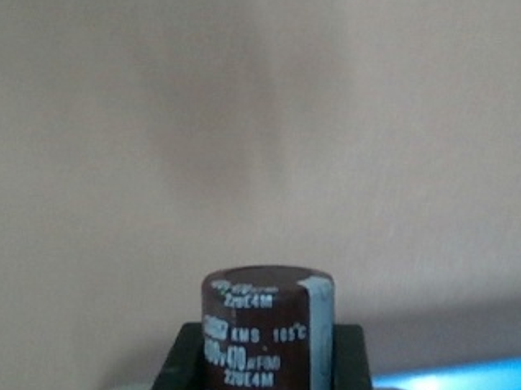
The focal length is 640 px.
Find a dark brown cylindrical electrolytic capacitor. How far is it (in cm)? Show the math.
Location: (266, 313)
Opposite edges: (205, 387), (330, 387)
Apparent span = 330 − 205 = 125 px
Real span ≈ 2.7 cm
Depth = focal length × real span / apparent span = 640 × 2.7 / 125 = 13.8 cm
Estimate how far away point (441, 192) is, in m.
0.249
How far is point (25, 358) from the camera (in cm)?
25.4
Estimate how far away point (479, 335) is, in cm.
25.9
